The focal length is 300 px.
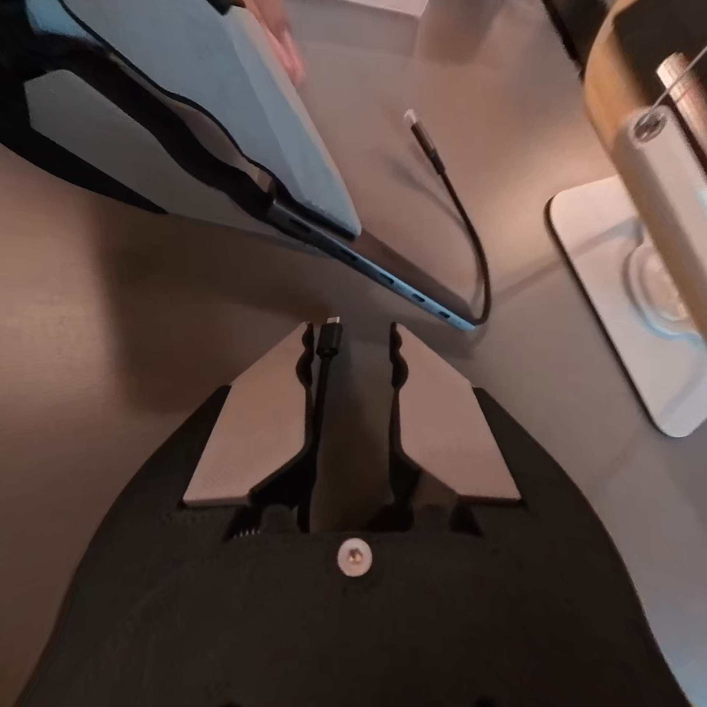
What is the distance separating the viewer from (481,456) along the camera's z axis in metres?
0.072

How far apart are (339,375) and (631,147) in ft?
0.643

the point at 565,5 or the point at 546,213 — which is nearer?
the point at 546,213

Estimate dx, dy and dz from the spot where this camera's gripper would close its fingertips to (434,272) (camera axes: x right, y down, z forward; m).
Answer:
(0.057, -0.042, 0.056)

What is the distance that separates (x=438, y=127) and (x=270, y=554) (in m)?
0.297

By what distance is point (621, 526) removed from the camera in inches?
8.29

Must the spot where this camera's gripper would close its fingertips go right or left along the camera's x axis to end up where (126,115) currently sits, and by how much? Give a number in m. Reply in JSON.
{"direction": "left", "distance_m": 0.066}

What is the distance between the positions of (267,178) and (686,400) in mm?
374

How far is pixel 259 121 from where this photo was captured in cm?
8.4

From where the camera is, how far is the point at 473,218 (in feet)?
0.751

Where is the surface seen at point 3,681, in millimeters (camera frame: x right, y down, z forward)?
(-132, 124, 112)

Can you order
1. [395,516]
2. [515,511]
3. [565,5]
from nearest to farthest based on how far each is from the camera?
[515,511], [395,516], [565,5]

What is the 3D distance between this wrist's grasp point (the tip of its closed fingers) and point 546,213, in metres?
0.220

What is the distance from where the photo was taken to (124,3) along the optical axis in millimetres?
69

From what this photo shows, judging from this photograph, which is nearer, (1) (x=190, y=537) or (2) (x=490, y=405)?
(1) (x=190, y=537)

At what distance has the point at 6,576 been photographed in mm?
118

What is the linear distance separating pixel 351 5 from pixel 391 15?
35 millimetres

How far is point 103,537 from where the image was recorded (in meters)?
0.056

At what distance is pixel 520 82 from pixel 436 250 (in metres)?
0.215

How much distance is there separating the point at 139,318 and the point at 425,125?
0.809ft

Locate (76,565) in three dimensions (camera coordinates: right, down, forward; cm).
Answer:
(-11.7, 8.9, 12.5)

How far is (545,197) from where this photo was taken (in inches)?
10.13

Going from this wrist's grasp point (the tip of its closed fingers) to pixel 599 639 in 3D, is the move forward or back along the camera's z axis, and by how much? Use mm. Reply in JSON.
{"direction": "back", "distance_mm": 111}

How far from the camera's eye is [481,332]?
8.28 inches

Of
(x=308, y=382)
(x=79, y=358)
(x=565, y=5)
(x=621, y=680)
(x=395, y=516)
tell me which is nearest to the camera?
(x=621, y=680)

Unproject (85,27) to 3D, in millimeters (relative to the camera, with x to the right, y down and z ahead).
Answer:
(-66, -81, 74)

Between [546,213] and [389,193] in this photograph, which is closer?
[389,193]
